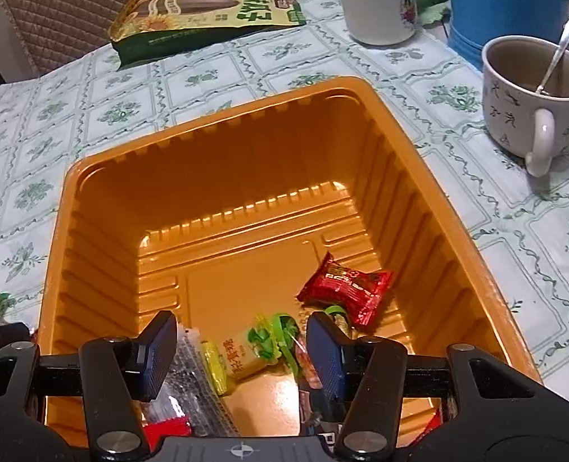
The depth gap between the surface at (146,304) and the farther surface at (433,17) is 0.161 meters.
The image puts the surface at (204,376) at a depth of 0.204 meters.
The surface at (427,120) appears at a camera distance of 0.311 meters.
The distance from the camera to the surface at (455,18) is 0.355 meters.
